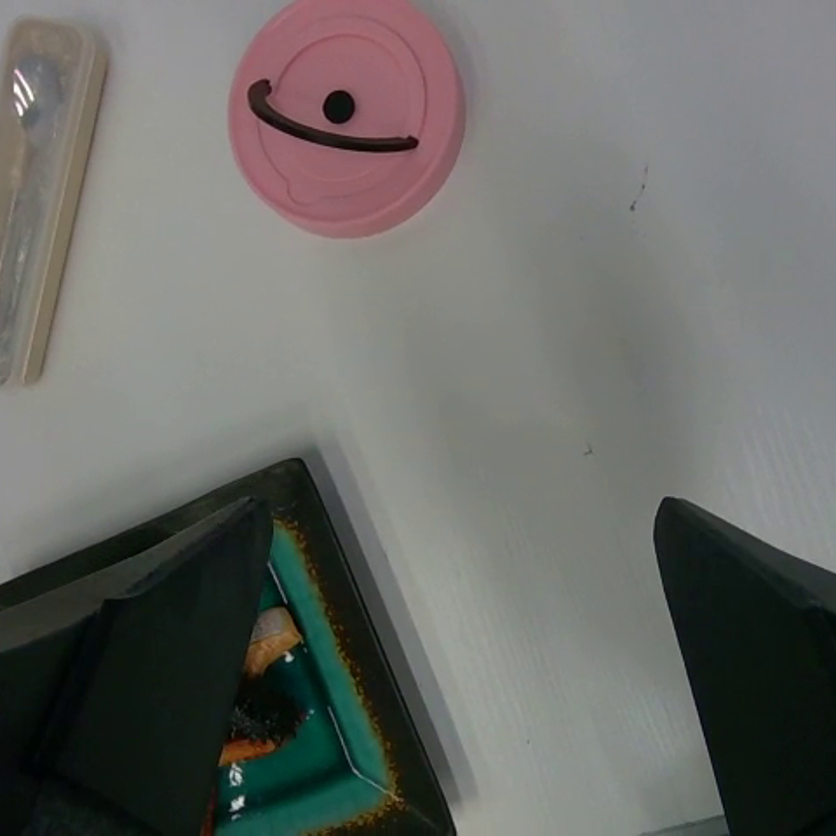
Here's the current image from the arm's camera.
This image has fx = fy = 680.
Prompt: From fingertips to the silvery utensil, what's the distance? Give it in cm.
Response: 37.2 centimetres

